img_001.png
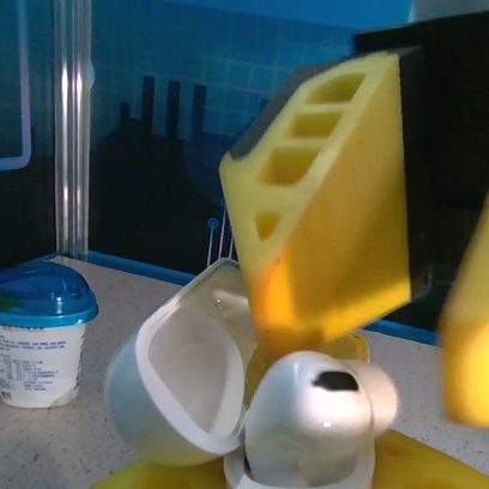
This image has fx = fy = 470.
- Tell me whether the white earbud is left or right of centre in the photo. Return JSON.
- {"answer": "right"}
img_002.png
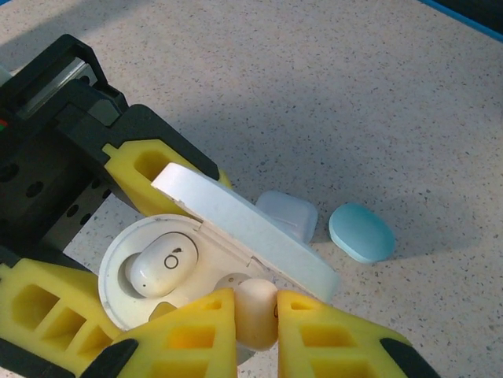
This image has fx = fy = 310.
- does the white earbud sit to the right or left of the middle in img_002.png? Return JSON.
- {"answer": "left"}
